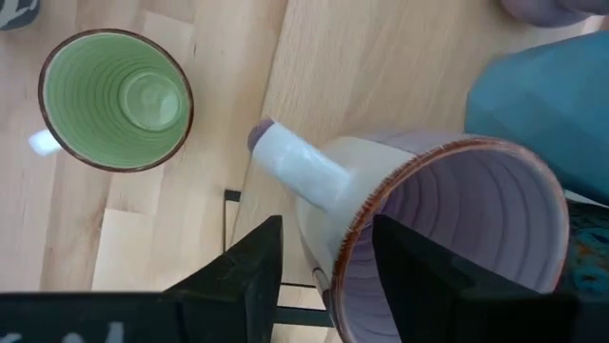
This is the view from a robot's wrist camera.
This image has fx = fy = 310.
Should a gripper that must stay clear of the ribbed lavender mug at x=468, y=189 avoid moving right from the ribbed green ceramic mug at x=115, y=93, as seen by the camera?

Yes

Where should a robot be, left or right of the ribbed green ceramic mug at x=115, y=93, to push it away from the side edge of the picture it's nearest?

Left

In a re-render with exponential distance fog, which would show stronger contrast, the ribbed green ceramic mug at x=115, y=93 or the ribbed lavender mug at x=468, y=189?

The ribbed lavender mug

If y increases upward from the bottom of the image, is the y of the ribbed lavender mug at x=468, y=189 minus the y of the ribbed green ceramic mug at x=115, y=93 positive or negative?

Negative

